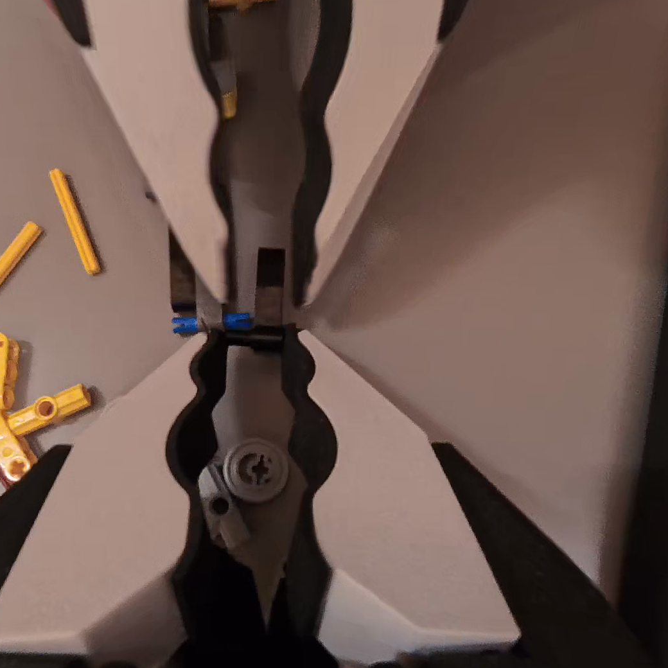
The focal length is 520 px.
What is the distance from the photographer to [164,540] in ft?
0.230

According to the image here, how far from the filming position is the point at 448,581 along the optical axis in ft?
0.231

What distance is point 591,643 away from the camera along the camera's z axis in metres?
0.065

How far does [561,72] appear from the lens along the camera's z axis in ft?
0.651

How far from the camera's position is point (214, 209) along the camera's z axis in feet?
0.383

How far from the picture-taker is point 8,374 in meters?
0.146

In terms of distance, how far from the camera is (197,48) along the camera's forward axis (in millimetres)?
102

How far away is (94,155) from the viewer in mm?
175

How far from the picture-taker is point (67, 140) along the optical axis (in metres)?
0.176
